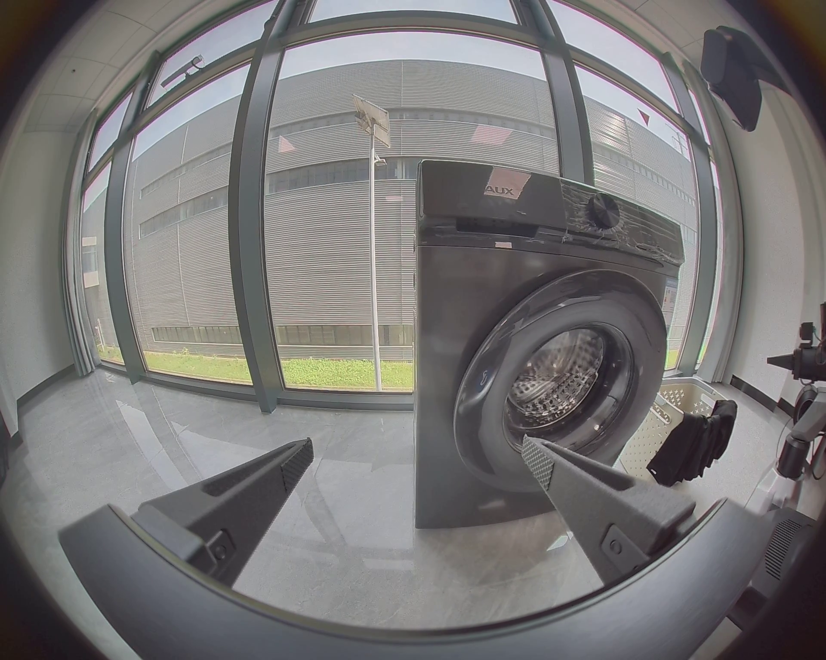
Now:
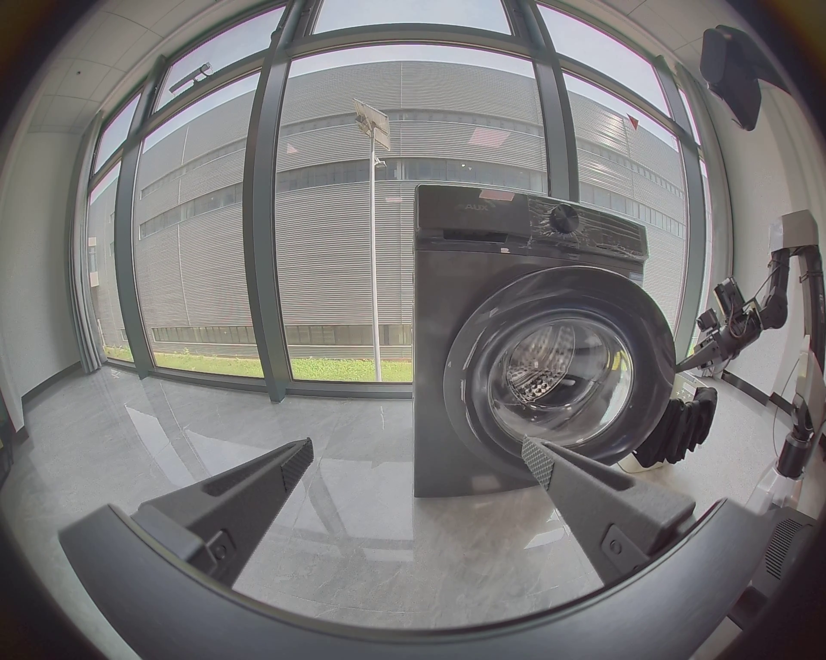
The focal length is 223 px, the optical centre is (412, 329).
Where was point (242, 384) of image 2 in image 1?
[232, 392]
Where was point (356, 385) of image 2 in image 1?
[353, 395]
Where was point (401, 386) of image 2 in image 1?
[401, 395]
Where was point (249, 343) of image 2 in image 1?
[240, 348]
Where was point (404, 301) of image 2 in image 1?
[404, 301]
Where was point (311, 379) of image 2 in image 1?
[307, 386]
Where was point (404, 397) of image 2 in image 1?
[404, 409]
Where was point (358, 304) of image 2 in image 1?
[357, 303]
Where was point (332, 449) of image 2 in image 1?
[326, 467]
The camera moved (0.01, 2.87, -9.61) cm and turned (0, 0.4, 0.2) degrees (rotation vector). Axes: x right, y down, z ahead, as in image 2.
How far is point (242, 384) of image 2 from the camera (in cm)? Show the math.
In image 1: (232, 392)
Lens distortion: too large to triangulate
Depth ≈ 114.6 cm
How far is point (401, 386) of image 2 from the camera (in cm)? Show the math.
In image 1: (401, 395)
Lens distortion: small
Without the rotation = (401, 395) rotated by (0, -0.4, -0.2) degrees = (400, 395)
Parallax in y = 395 - 386 = 9 px, too small to triangulate
Depth ≈ 119.0 cm
